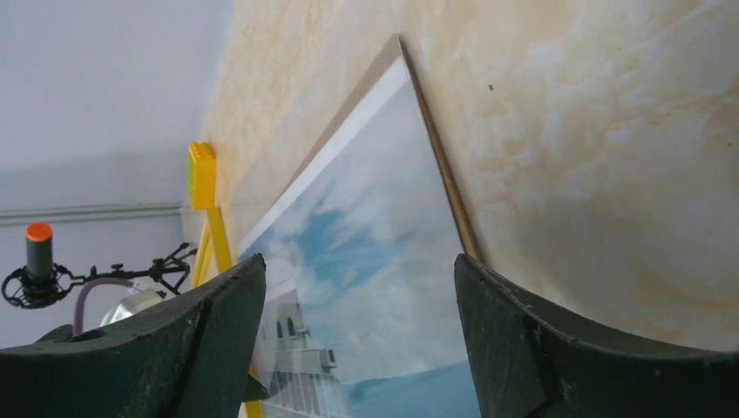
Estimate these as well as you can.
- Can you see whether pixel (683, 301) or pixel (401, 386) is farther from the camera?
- Pixel (401, 386).
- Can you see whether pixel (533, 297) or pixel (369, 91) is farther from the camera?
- Pixel (369, 91).
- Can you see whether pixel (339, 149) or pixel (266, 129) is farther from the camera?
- Pixel (266, 129).
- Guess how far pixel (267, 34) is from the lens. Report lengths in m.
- Roughly 0.38 m.
